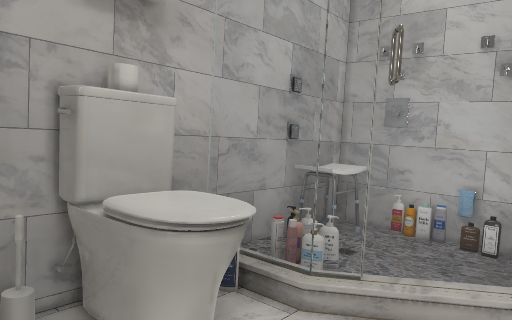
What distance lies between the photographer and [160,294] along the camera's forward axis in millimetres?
1159

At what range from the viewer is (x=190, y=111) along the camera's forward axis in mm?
1883

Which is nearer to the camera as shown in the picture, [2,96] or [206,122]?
[2,96]

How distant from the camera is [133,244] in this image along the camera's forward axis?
3.697 feet

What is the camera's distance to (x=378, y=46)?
1.536 meters

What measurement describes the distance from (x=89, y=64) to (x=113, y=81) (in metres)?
0.143

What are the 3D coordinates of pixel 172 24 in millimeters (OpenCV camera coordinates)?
(-374, -607, 1761)

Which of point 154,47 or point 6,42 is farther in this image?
point 154,47

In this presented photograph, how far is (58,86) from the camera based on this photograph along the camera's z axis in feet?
4.611

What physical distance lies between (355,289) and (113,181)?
993 mm

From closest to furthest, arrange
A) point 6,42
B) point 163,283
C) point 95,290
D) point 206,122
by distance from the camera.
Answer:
point 163,283, point 6,42, point 95,290, point 206,122

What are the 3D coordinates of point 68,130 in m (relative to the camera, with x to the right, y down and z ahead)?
(-0.639, -0.101, 1.340)

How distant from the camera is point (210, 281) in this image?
3.930 ft

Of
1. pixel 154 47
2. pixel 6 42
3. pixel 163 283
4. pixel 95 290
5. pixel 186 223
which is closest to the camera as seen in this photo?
pixel 186 223

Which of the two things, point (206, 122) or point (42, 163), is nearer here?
point (42, 163)

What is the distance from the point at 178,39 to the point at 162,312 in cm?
118.2

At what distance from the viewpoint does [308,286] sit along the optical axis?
1.533 meters

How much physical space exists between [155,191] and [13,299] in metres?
0.576

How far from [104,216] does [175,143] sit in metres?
0.679

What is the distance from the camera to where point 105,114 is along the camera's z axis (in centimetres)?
136.0

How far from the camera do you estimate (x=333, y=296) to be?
1.539 metres

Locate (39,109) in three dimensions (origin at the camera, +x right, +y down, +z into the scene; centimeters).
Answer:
(-75.0, -17.5, 136.3)

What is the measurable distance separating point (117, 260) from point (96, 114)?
0.493 m
